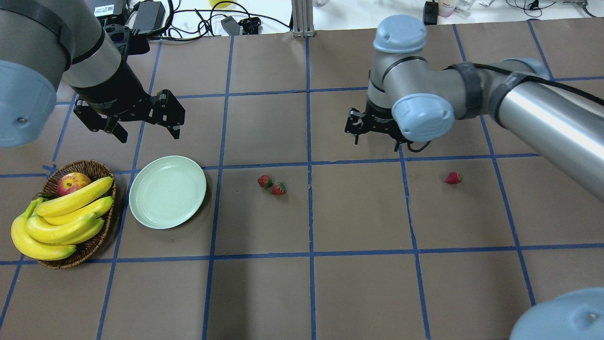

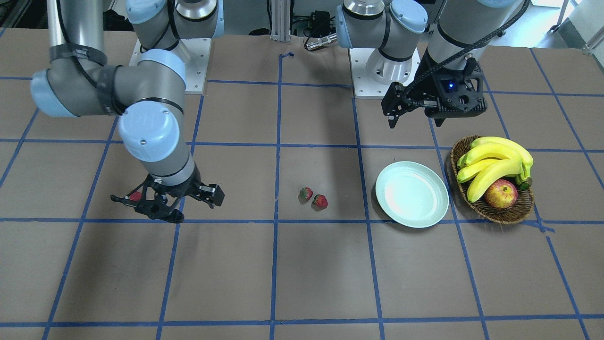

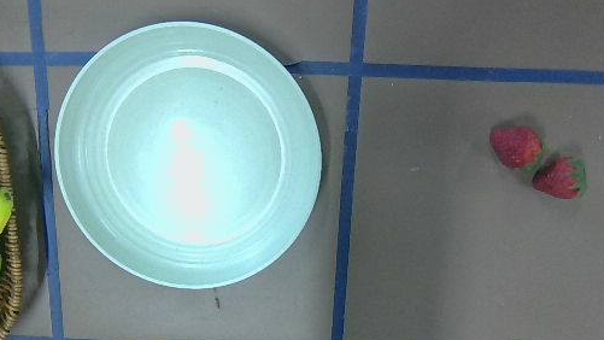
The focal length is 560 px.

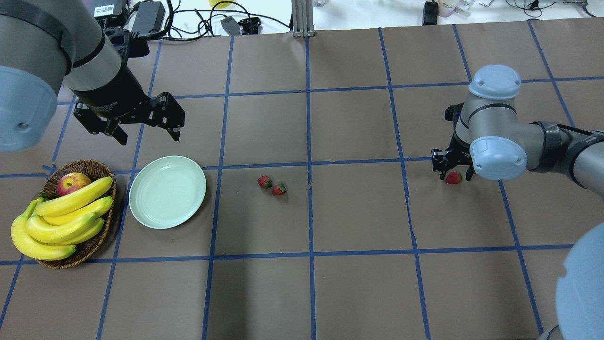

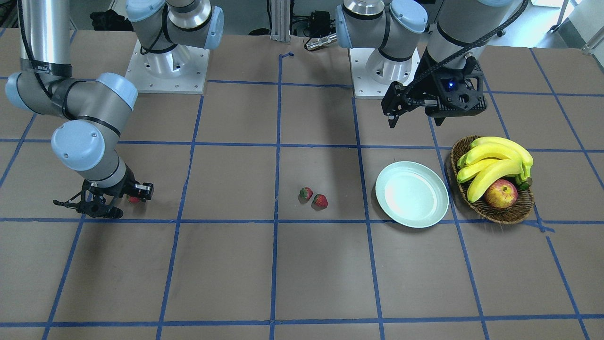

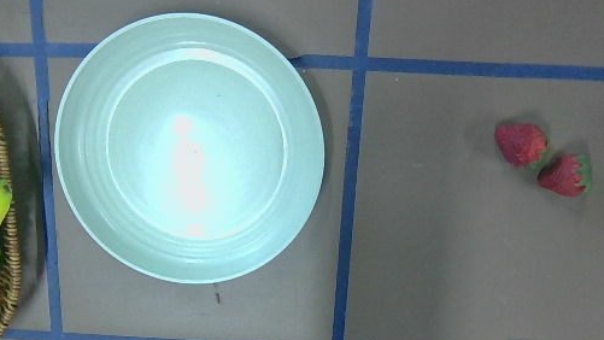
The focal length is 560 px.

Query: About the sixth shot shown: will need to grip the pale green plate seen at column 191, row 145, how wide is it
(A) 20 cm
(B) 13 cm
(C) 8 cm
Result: (A)
